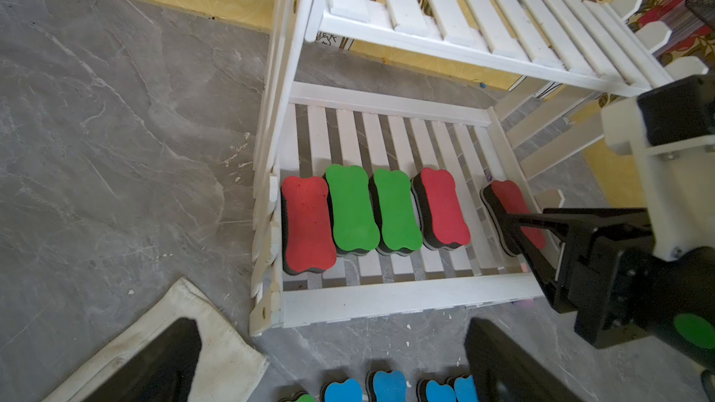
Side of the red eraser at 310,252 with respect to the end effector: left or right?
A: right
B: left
B
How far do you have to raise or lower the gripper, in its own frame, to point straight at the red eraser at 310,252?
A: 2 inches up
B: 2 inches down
B
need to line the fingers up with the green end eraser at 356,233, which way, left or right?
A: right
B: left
A
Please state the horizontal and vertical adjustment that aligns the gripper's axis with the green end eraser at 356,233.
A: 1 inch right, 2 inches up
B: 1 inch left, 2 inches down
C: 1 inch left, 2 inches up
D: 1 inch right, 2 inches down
D
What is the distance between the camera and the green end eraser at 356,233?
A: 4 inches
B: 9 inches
B
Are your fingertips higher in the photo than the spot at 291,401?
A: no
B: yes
B
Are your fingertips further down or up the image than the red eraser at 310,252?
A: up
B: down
B
